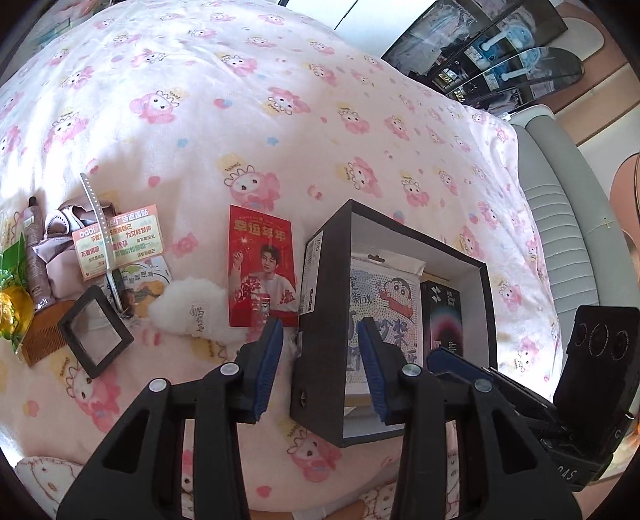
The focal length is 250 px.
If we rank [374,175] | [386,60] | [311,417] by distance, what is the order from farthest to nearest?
[386,60] > [374,175] > [311,417]

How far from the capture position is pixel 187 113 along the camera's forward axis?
27.9cm

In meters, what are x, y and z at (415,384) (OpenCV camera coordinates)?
(0.032, 0.040, 0.070)

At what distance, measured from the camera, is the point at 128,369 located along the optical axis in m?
0.173

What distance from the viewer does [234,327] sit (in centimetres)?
22.8

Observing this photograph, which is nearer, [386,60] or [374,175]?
[374,175]

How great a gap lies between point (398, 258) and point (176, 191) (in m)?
0.307

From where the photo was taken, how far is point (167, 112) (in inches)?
10.30

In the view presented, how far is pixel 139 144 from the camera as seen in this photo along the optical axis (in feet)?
0.762

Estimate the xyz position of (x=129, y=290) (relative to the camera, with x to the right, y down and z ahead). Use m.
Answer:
(-0.198, 0.030, 0.201)

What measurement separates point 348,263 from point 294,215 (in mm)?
135

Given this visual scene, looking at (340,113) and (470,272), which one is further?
(340,113)

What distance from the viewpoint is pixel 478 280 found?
366 millimetres

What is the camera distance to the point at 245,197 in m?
0.288

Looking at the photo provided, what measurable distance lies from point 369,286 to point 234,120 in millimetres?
314

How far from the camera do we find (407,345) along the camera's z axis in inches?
11.85

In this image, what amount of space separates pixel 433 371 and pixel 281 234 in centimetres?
23.0

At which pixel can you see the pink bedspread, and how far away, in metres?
[280,120], 0.361 metres
